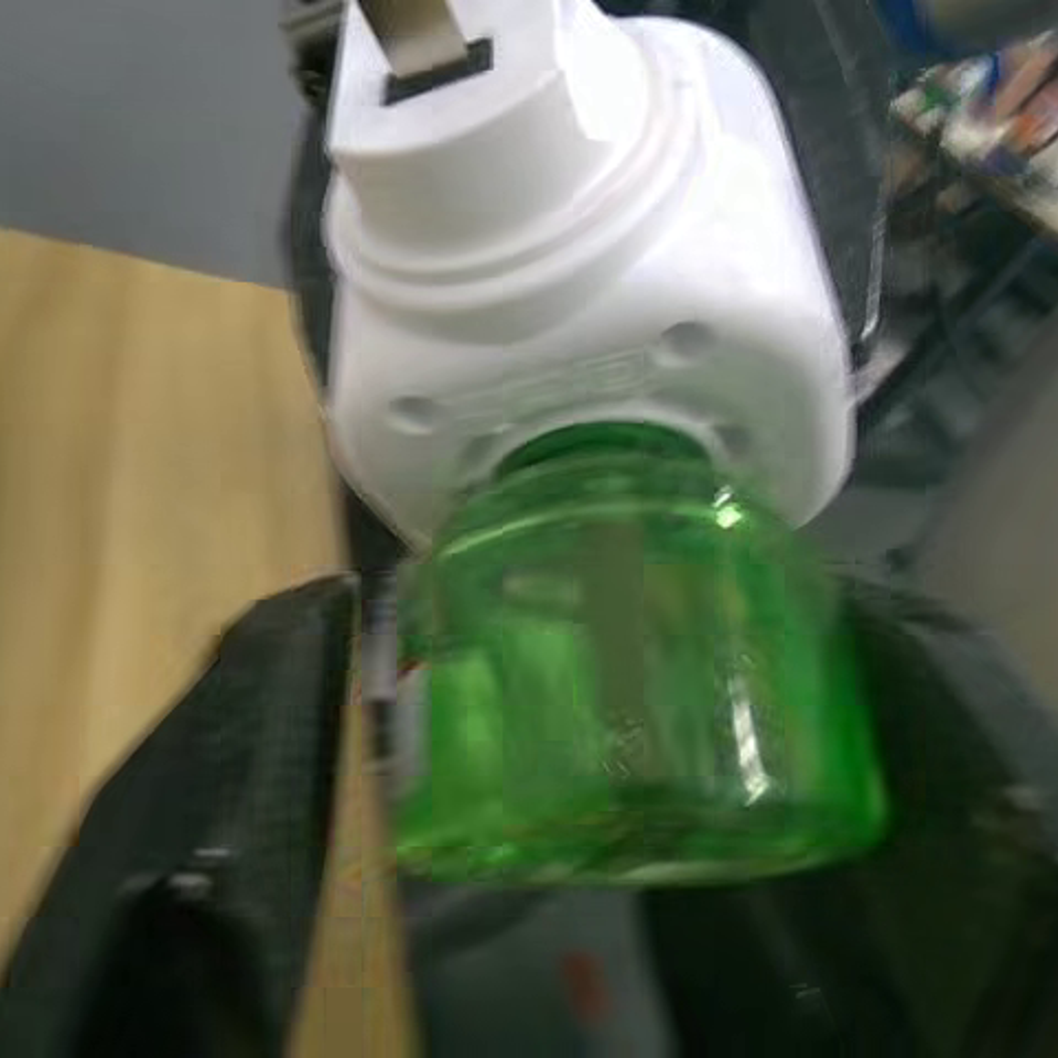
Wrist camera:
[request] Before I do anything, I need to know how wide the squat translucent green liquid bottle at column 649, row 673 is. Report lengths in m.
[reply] 0.039 m.
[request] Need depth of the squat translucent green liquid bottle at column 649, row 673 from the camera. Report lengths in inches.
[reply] 2.7 in.
